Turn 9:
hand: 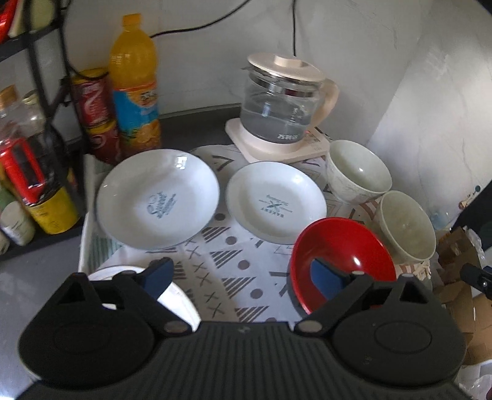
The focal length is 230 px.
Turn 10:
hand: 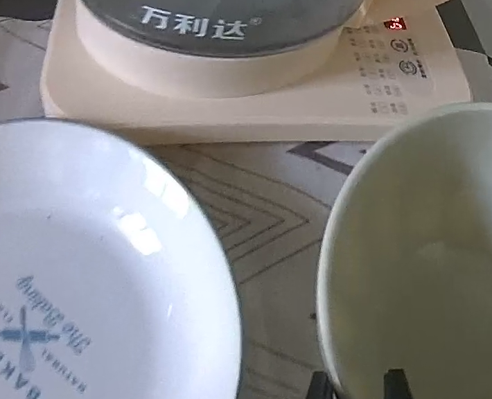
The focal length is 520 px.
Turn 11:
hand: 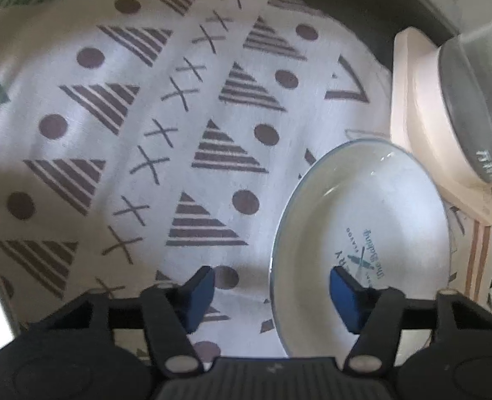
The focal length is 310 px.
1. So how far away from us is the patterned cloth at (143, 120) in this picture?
Approximately 17.0 centimeters.
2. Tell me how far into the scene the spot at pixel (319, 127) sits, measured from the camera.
Approximately 21.8 centimeters.
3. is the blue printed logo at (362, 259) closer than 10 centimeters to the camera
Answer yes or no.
No.
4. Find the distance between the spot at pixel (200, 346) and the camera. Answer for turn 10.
Approximately 18.9 centimeters.
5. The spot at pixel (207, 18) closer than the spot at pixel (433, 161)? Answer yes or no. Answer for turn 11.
Yes.
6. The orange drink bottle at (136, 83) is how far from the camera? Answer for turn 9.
Approximately 30.3 centimeters.
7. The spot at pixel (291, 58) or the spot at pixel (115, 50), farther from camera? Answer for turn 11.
The spot at pixel (291, 58).
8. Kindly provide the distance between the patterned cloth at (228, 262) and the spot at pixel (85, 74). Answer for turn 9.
Approximately 39.6 centimeters.
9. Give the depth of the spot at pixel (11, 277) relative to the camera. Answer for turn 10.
Approximately 20.8 centimeters.
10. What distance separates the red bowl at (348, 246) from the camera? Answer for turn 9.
Approximately 33.3 centimeters.
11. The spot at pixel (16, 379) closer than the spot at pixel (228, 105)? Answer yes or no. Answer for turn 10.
Yes.
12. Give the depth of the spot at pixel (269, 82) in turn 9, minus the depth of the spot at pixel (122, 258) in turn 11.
19.6 centimeters.
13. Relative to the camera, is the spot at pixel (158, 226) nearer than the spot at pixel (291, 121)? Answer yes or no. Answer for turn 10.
Yes.
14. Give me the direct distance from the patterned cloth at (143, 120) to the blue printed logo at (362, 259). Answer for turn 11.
Approximately 18.0 centimeters.
